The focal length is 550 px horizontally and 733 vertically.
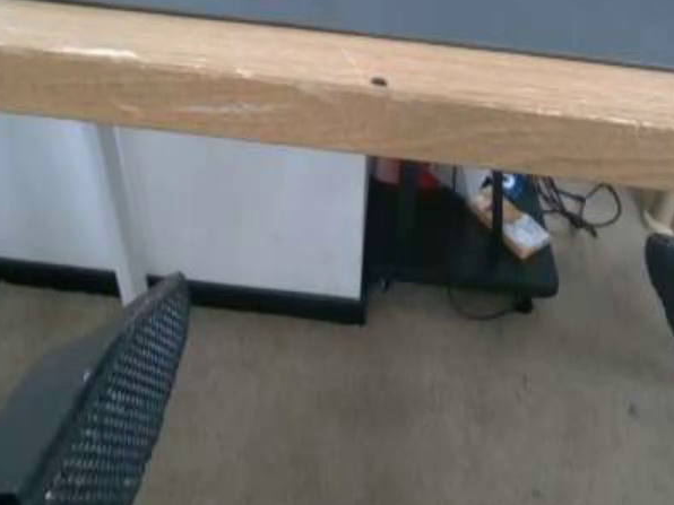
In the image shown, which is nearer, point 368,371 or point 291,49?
point 291,49

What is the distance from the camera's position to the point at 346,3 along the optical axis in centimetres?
24.8

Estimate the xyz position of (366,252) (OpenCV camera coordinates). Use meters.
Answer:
(0.068, -0.001, 1.220)

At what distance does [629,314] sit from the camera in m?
1.24

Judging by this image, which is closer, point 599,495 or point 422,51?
point 422,51

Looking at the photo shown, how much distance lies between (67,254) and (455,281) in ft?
2.77

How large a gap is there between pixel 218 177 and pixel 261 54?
0.88m

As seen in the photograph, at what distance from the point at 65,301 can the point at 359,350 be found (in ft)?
2.18

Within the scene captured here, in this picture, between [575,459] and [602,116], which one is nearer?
[602,116]

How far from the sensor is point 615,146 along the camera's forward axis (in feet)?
0.65

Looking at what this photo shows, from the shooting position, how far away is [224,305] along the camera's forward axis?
1211 mm

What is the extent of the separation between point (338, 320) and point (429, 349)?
0.20m

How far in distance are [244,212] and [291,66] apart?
90.5 cm

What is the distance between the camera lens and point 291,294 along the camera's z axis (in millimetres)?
1181

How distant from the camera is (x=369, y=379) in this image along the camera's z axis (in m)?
1.11

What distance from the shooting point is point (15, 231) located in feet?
3.95

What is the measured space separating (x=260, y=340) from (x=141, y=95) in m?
0.97

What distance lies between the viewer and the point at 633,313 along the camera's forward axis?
124.0 cm

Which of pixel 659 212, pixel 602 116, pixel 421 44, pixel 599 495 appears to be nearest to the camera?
pixel 602 116

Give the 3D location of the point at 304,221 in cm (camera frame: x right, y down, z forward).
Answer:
(-6.2, -4.6, 109.5)

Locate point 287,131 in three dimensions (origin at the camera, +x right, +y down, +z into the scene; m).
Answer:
(-0.019, -0.035, 0.213)

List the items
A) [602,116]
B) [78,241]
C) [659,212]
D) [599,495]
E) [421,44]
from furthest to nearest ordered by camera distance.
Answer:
[659,212], [78,241], [599,495], [421,44], [602,116]

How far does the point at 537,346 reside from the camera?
1172 millimetres
